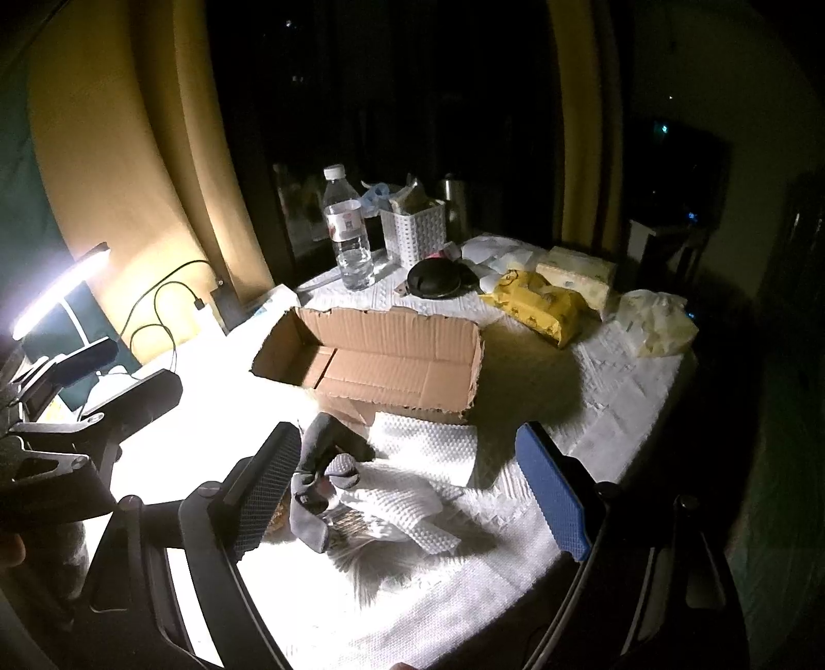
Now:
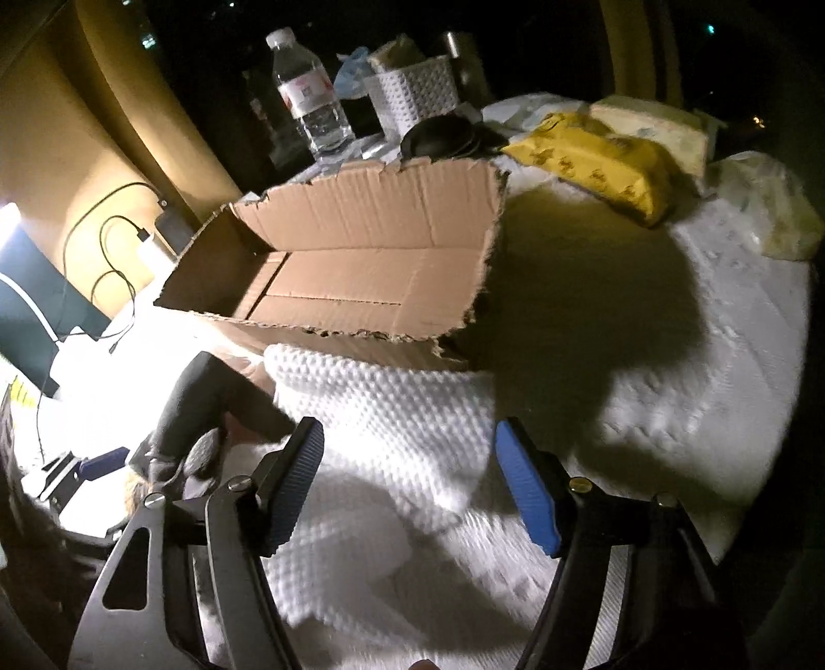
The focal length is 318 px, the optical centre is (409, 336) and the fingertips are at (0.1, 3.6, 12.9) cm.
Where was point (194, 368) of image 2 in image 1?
[321, 422]
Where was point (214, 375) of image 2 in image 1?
[333, 426]
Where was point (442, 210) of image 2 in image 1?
[445, 343]
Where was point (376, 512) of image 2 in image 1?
[426, 489]
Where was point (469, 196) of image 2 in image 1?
[461, 337]
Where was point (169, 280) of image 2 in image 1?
[256, 358]
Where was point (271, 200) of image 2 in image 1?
[332, 315]
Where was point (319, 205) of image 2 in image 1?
[368, 327]
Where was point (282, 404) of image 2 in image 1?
[372, 442]
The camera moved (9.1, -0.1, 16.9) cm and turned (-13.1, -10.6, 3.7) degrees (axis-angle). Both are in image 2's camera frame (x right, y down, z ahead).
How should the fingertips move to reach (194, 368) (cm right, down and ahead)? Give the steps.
In image 1: (321, 422)
Lens distortion: too large to triangulate
Estimated depth: about 14.3 cm
Right of the camera: about -11.7 cm
Down from the camera: about 1.7 cm
From the fingertips = (right, down, depth) - fingertips = (-11.7, 1.7, 14.3) - (0.1, 3.6, 12.9) = (-11.8, -1.9, 1.4) cm
Would closing now pinch that exact spot? no
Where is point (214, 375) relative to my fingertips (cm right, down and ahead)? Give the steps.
In image 1: (333, 426)
Lens distortion: too large to triangulate
Estimated depth: about 14.5 cm
Right of the camera: about -10.4 cm
Down from the camera: about 2.1 cm
From the fingertips = (right, down, depth) - fingertips = (-10.4, 2.1, 14.5) - (0.1, 3.6, 12.9) = (-10.5, -1.5, 1.6) cm
Would closing now pinch that exact spot? no
